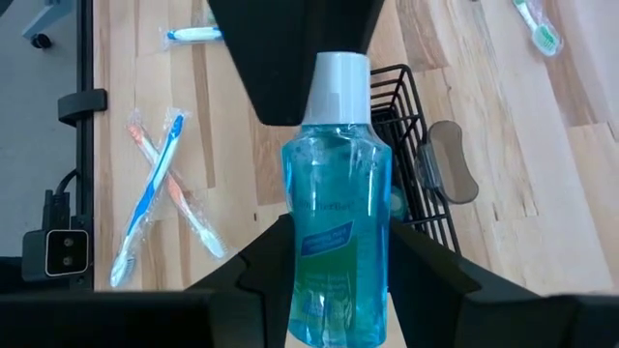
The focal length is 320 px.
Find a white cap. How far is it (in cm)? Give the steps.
Position in the image: (338, 101)
Opposite edges: (336, 52), (336, 123)
Size in pixels = 123 − 52 = 71 px
Actual size ≈ 2.0 cm
Depth = focal length × actual size / size in pixels = 320 × 2.0 / 71 = 9.0 cm
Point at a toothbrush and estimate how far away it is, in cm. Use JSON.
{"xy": [123, 265], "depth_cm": 31.2}
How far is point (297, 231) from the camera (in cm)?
9.6
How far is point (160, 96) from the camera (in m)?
0.360
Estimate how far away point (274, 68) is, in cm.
7.3
